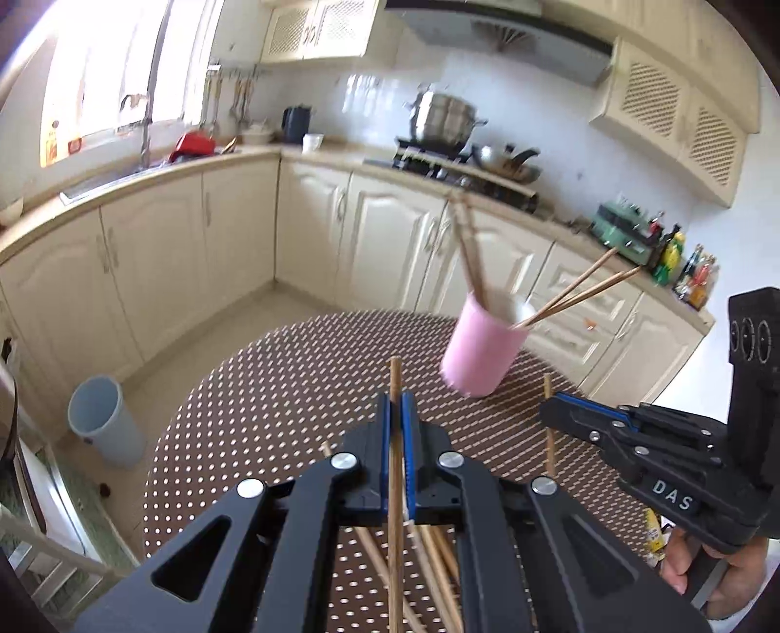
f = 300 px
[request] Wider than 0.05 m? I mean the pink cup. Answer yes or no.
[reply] Yes
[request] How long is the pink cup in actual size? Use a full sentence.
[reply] The overall length of the pink cup works out to 0.136 m.
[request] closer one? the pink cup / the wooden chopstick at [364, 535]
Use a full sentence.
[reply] In the comparison between the pink cup and the wooden chopstick at [364, 535], the closer to the camera is the wooden chopstick.
